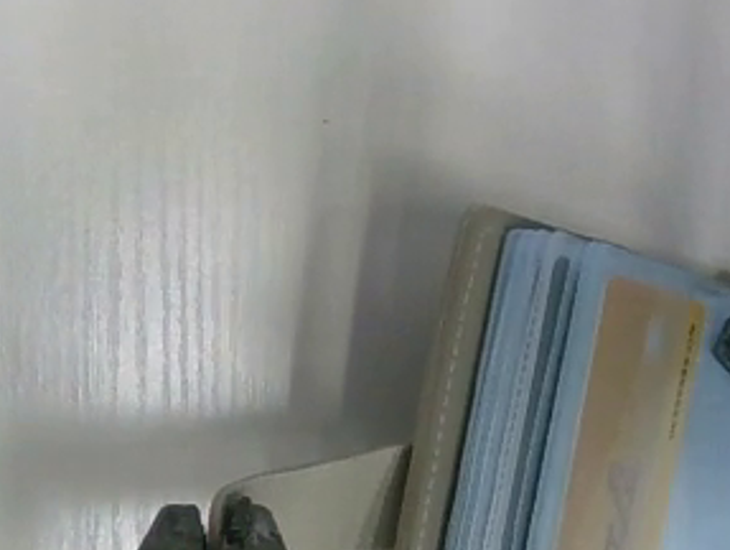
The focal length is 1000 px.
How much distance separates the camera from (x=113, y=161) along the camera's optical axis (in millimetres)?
169

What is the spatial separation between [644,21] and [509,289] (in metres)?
0.083

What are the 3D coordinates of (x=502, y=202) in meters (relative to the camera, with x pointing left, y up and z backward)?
(-0.027, 0.014, -0.215)

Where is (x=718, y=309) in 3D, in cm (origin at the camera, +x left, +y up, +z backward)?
(-7.5, -0.8, -22.7)

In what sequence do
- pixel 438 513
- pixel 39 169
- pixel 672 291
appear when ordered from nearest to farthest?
1. pixel 39 169
2. pixel 438 513
3. pixel 672 291

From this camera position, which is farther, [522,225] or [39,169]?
[522,225]

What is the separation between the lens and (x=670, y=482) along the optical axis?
0.718 feet

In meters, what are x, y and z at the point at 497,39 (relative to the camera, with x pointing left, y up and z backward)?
(-0.026, 0.047, -0.213)

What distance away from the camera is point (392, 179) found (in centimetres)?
20.0

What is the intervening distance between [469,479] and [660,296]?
57mm

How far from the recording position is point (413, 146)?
20.2 cm

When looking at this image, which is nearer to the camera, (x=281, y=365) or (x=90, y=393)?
(x=90, y=393)

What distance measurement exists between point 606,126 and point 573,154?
1.1 centimetres

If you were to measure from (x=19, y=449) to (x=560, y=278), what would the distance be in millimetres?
101

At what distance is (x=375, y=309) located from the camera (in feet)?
0.652

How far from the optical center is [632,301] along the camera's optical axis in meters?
0.201

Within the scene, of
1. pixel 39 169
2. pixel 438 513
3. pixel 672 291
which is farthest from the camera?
pixel 672 291

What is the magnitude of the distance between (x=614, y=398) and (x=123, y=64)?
0.111 metres

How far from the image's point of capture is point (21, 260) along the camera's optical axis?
0.160 metres

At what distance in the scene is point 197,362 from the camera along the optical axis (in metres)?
0.178

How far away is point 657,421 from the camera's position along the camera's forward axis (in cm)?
21.3

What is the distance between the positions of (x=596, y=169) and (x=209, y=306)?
3.78 inches

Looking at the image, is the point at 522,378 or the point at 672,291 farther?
the point at 672,291
